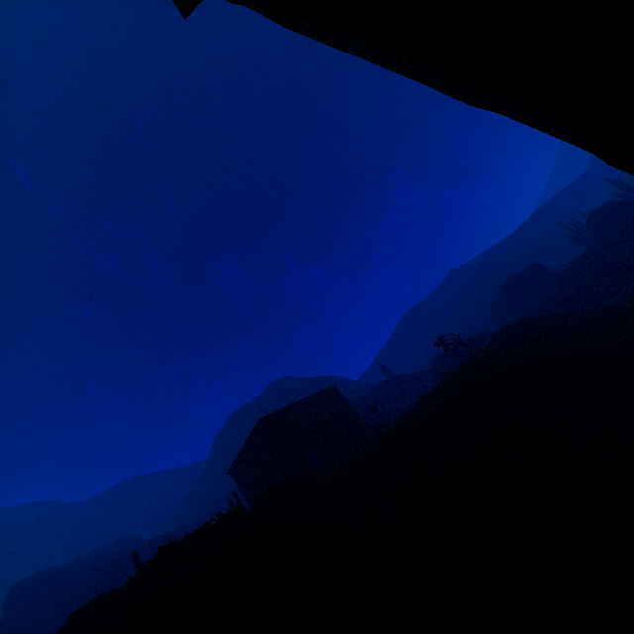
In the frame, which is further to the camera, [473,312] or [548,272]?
[473,312]

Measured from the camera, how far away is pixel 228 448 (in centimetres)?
6631

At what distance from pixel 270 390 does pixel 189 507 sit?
28780mm

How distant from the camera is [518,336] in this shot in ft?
76.3

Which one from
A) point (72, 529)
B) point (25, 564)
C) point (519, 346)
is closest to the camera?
point (519, 346)

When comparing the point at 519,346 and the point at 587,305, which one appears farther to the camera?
the point at 587,305

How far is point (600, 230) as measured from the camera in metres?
43.5

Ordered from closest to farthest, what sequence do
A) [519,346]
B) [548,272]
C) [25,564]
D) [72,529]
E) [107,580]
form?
[519,346], [107,580], [548,272], [25,564], [72,529]

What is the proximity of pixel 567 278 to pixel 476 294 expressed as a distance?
1435 inches

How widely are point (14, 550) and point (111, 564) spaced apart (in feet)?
181

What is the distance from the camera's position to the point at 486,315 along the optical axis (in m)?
68.9

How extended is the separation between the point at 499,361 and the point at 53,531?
109 metres

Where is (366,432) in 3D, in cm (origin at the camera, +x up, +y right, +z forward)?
(-1097, 466, 3012)

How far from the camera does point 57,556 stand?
226ft

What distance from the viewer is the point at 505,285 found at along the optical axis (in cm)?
5166

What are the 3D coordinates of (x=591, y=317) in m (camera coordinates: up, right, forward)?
(-0.04, 19.50, 22.48)

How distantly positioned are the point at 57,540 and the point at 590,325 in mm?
108542

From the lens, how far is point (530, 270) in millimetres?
48906

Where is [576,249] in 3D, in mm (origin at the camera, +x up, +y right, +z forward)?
(13151, 50206, 61438)

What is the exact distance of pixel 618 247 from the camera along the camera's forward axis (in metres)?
35.2

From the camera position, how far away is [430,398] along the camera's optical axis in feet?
70.0

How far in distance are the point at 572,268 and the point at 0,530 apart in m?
127

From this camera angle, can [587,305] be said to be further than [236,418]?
No
